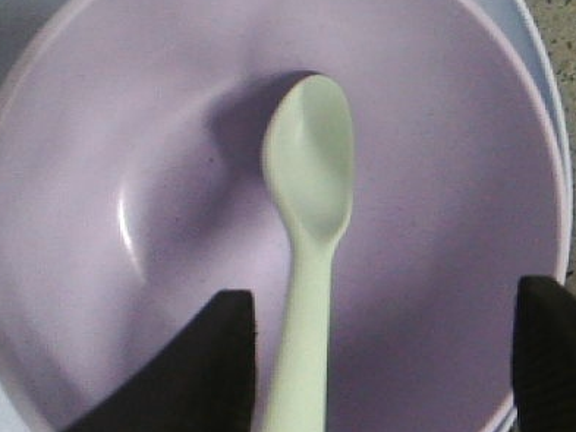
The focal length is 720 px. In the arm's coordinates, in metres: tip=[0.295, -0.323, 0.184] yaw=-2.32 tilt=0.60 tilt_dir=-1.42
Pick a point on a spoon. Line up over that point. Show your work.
Spoon: at (308, 136)
Spot straight below the gripper: (296, 289)
Error right in the image ~ 0.013 m
Error up in the image ~ 0.038 m
Image right, in the arm's axes = (cos(yaw), sin(yaw)) = (cos(-2.32), sin(-2.32)) = (-0.681, -0.732)
Image up, in the arm's axes = (-sin(yaw), cos(yaw)) = (0.732, -0.681)
Move = error right * image right + error up * image up = 0.013 * (-0.681, -0.732) + 0.038 * (0.732, -0.681) = (0.019, -0.035) m
Goal = tip + move = (0.295, -0.323) + (0.019, -0.035) = (0.314, -0.358) m
Length of the move = sqrt(0.019**2 + (-0.035)**2) = 0.040 m
Already lined up (within 0.02 m)? 0.040 >= 0.02, so no
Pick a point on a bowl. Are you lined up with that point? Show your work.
Bowl: at (120, 205)
Spot straight below the gripper: (296, 289)
Error right in the image ~ -0.036 m
Error up in the image ~ 0.018 m
Image right, in the arm's axes = (cos(yaw), sin(yaw)) = (cos(-2.32), sin(-2.32)) = (-0.681, -0.732)
Image up, in the arm's axes = (-sin(yaw), cos(yaw)) = (0.732, -0.681)
Move = error right * image right + error up * image up = -0.036 * (-0.681, -0.732) + 0.018 * (0.732, -0.681) = (0.038, 0.014) m
Goal = tip + move = (0.295, -0.323) + (0.038, 0.014) = (0.333, -0.309) m
Length of the move = sqrt(0.038**2 + 0.014**2) = 0.040 m
Lined up (within 0.02 m)? 0.040 >= 0.02, so no
